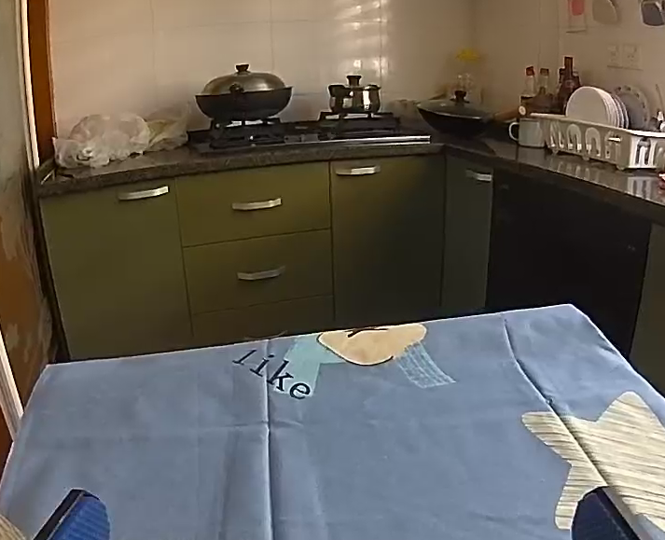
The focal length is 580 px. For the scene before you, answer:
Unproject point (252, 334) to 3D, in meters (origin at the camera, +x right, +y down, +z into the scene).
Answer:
(-0.259, 0.205, 1.831)

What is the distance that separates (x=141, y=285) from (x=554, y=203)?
1193mm

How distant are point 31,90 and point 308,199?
37.53 inches

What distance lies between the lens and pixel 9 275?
119.3cm

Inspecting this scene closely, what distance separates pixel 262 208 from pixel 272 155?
0.164 m

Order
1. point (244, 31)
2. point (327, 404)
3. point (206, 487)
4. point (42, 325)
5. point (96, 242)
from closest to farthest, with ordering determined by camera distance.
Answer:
point (206, 487)
point (327, 404)
point (42, 325)
point (96, 242)
point (244, 31)

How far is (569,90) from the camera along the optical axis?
1.840 meters

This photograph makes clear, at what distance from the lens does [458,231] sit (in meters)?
1.859

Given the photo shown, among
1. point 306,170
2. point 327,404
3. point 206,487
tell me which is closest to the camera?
point 206,487

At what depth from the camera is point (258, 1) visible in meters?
2.024

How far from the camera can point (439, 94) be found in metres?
2.356

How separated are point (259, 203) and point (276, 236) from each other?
0.382 ft

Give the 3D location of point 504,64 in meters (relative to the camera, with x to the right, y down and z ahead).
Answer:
(0.691, -0.851, 2.171)

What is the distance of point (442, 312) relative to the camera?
2.042m

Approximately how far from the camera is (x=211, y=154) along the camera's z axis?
5.691ft

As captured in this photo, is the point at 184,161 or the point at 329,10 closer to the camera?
the point at 184,161

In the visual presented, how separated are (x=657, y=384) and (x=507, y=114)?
1.088 m

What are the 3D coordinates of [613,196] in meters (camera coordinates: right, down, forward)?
(0.623, -0.179, 1.170)

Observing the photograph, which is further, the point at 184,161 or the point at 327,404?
the point at 184,161

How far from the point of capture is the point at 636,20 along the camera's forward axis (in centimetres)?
158.1

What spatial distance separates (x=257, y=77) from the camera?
181.2 cm

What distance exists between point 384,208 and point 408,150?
204mm

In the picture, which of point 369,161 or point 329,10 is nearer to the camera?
point 369,161
